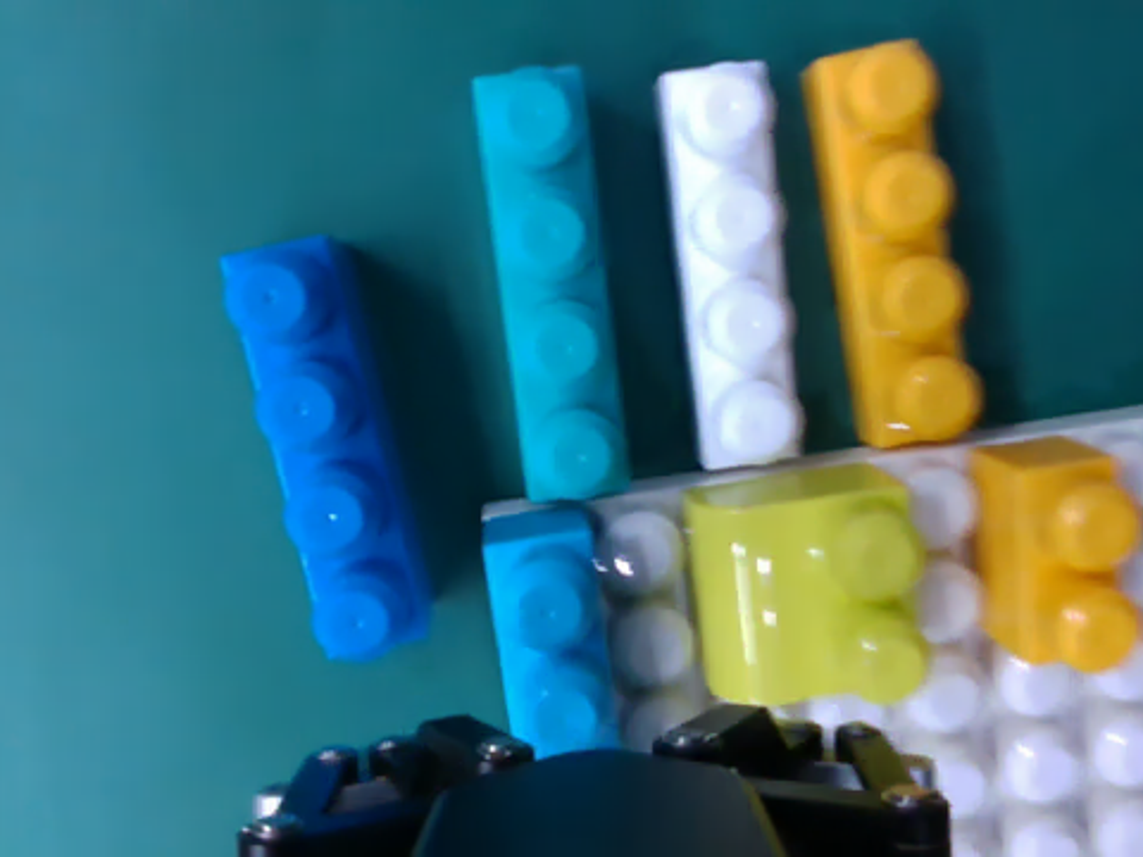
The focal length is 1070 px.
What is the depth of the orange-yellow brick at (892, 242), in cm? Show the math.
Actual size ≈ 11.9 cm
Edge pixels: (865, 51), (921, 440)
Size in the image = √((921 − 865)² + (440 − 51)²) = 393 px
Distance from the camera = focal length × actual size ÷ size in the image = 1070 × 11.9 ÷ 393 = 32.4 cm
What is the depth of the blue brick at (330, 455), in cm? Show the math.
Actual size ≈ 11.8 cm
Edge pixels: (279, 245), (378, 652)
Size in the image = √((378 − 279)² + (652 − 245)²) = 419 px
Distance from the camera = focal length × actual size ÷ size in the image = 1070 × 11.8 ÷ 419 = 30.1 cm
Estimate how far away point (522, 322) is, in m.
0.31
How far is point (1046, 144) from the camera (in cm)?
36.3
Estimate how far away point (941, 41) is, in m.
0.35
